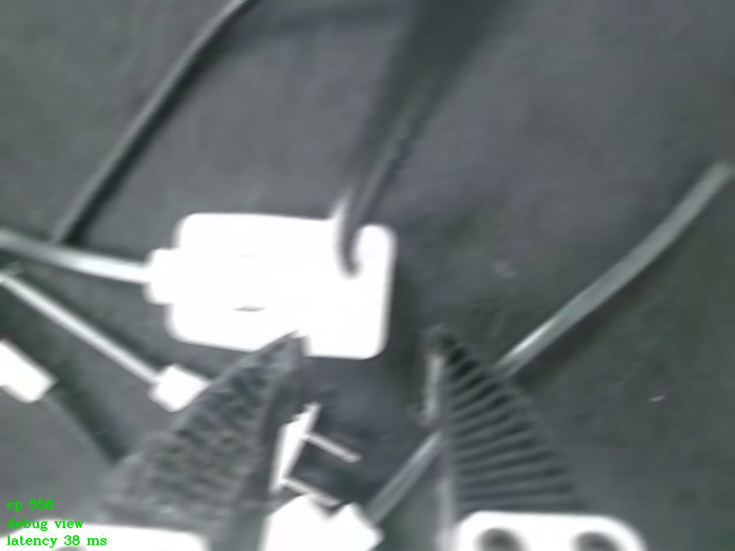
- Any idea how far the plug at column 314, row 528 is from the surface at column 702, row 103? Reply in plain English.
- They're about 5.9 inches apart.
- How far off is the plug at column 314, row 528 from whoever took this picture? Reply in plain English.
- Looks like 6.0 inches.
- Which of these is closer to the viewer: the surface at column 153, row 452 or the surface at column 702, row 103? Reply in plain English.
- Looks like the surface at column 153, row 452.
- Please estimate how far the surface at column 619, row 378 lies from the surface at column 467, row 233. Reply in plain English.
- Around 2.2 inches.
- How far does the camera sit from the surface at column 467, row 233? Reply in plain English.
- The surface at column 467, row 233 sits about 6.0 inches away.
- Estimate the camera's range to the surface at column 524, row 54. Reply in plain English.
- The surface at column 524, row 54 sits about 5.9 inches away.
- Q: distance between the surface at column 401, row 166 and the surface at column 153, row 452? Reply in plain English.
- Roughly 3.6 inches.
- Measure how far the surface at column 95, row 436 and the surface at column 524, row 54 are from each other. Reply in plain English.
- 5.8 inches or so.
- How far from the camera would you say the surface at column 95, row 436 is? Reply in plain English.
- It's roughly 6.0 inches from the lens.
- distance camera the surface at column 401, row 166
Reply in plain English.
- Around 5.9 inches.
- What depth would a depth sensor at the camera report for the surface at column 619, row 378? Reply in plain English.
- I'd estimate 6.2 inches.
